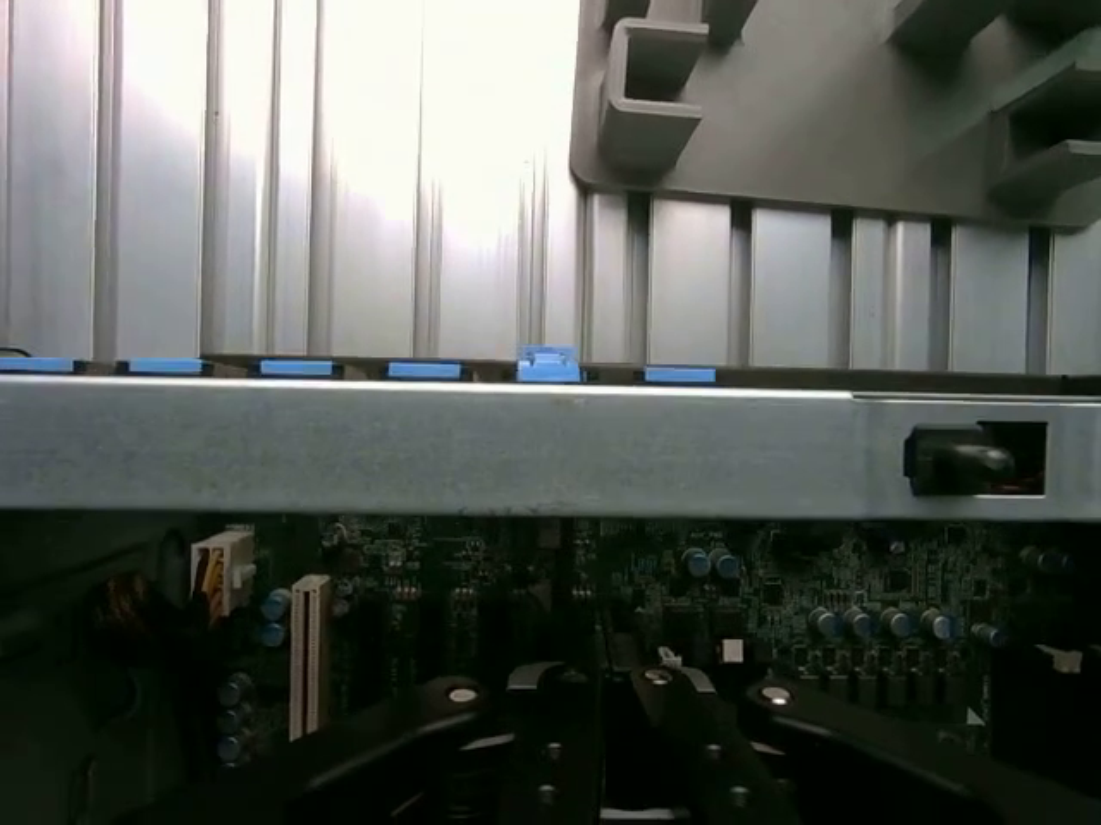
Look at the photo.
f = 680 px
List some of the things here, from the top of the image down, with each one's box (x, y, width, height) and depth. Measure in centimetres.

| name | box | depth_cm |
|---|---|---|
| gray plastic bracket | [599, 19, 110, 153] | 22.6 |
| gray plastic bracket | [989, 29, 112, 182] | 25.0 |
| blue plastic clip | [516, 345, 65, 38] | 11.9 |
| silver metal bar | [0, 376, 1101, 145] | 8.4 |
| black plastic latch | [903, 425, 112, 72] | 8.8 |
| beige slot connector | [191, 529, 65, 95] | 21.1 |
| blue capacitor | [681, 548, 29, 31] | 23.3 |
| blue capacitor | [710, 548, 31, 33] | 23.4 |
| beige slot connector | [289, 574, 43, 167] | 22.2 |
| blue capacitor | [260, 588, 32, 34] | 22.7 |
| blue capacitor | [258, 622, 28, 26] | 22.8 |

